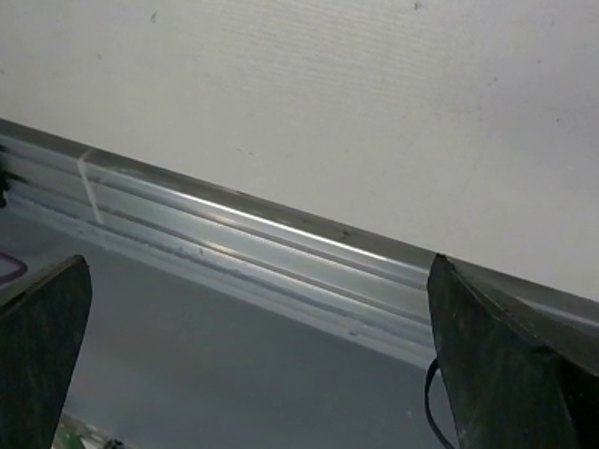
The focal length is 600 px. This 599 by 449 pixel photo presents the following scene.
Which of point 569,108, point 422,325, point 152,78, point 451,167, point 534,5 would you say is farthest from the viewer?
point 422,325

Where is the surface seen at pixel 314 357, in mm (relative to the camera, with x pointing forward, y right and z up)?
(453, 11, -99)

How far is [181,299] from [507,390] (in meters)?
0.411

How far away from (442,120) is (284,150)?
9.5 cm

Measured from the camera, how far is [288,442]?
56.4cm

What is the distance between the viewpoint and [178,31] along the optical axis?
315 mm

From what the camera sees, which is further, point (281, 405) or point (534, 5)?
point (281, 405)

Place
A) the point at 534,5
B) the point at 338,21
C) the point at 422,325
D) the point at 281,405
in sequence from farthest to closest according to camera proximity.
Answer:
the point at 281,405
the point at 422,325
the point at 338,21
the point at 534,5

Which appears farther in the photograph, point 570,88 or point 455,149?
point 455,149

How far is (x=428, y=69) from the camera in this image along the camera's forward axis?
10.42 inches

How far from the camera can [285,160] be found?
1.117 feet

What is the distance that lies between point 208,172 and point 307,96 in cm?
10.1

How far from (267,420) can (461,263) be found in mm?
300

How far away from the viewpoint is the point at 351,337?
1.366ft

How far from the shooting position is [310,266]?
1.273 feet

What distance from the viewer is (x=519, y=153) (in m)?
0.272

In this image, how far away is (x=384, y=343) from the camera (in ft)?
1.322

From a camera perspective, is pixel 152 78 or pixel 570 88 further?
pixel 152 78

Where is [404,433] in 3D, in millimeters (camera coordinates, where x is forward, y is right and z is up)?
(461, 79, -158)

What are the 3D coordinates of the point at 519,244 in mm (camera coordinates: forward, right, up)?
(305, 111, -10)

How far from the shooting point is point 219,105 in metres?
0.336

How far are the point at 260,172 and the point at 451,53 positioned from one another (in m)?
0.141

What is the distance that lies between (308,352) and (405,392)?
75mm
